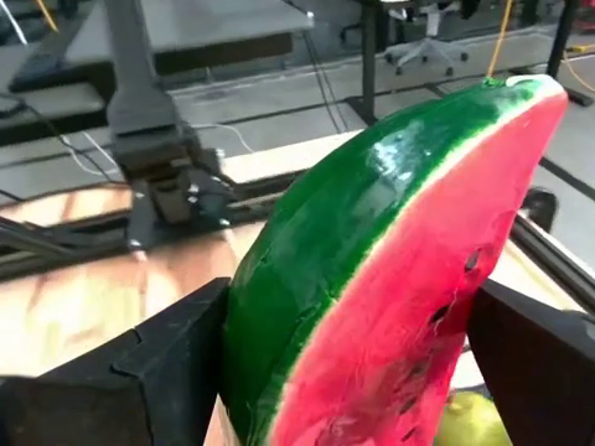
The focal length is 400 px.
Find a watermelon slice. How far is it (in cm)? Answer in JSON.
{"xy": [367, 265], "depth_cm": 6.7}
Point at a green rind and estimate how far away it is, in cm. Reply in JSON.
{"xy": [336, 209], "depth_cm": 7.2}
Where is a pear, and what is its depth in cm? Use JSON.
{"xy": [471, 423], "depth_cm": 18.0}
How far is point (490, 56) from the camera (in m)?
3.46
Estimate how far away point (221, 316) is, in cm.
9.4
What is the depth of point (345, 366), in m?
0.07
